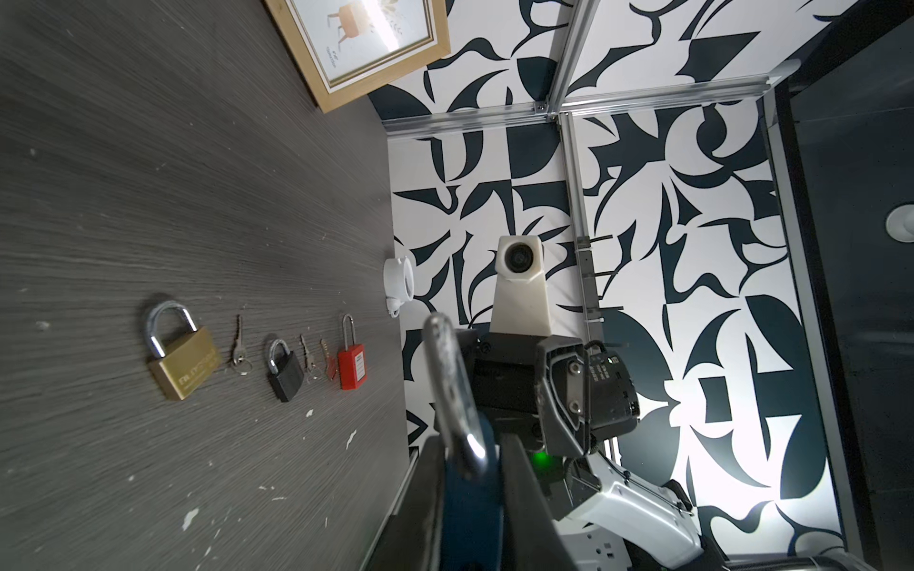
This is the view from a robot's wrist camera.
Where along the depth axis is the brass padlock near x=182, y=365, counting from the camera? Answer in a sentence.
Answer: The brass padlock near x=182, y=365 has a depth from the camera of 18.8 centimeters.
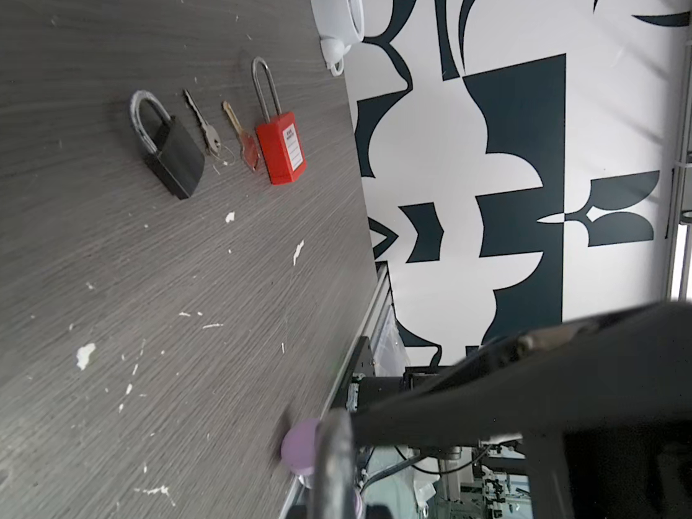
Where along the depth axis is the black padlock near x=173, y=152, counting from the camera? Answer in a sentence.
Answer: The black padlock near x=173, y=152 has a depth from the camera of 21.9 centimeters.
